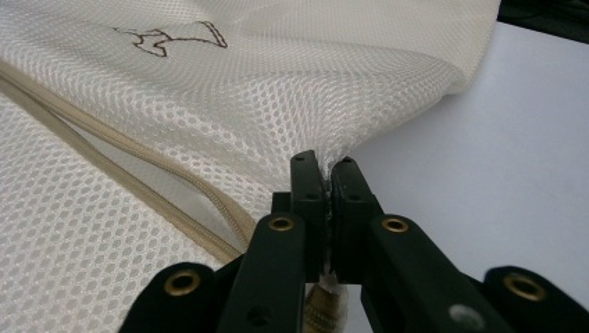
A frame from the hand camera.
The photo places pixel (414, 192) at a depth of 0.198 m.
Looking through the camera, pixel (554, 228) is about 0.183 m away.
In camera coordinates, pixel (52, 199) has a depth of 0.133 m.
